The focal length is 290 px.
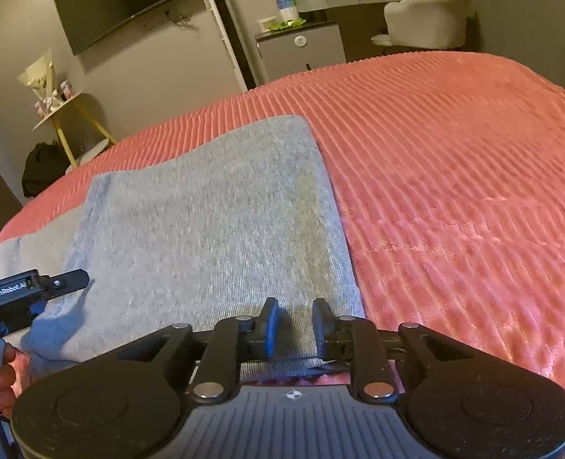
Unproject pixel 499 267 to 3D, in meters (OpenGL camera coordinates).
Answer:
(0.137, -0.023, -0.142)

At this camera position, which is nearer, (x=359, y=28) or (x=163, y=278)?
(x=163, y=278)

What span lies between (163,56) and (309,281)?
6.891ft

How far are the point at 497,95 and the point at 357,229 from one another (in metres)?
0.335

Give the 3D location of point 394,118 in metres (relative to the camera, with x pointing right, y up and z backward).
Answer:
(0.131, 0.133, -0.304)

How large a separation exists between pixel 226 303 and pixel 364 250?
97 millimetres

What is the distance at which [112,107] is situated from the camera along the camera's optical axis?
176.3cm

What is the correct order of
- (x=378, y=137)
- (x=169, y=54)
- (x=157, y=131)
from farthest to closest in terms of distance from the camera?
1. (x=169, y=54)
2. (x=157, y=131)
3. (x=378, y=137)

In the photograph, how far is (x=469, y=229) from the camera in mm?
171

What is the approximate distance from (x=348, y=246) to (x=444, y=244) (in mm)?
67

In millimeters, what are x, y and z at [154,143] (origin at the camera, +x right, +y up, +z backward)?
(-232, 157, -465)

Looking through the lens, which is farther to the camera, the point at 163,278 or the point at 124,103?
the point at 124,103

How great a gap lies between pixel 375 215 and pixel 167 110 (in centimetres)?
210.3

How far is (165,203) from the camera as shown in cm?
26.6

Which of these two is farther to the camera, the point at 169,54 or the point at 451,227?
the point at 169,54

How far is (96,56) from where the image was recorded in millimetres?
1460

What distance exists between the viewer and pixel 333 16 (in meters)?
1.203

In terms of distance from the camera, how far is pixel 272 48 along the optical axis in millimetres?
1260

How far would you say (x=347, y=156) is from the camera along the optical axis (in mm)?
269

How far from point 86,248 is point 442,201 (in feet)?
1.133

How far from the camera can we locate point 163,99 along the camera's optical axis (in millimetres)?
1815

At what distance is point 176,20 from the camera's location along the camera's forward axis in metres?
1.453

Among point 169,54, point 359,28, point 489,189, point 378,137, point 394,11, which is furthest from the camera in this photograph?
point 169,54
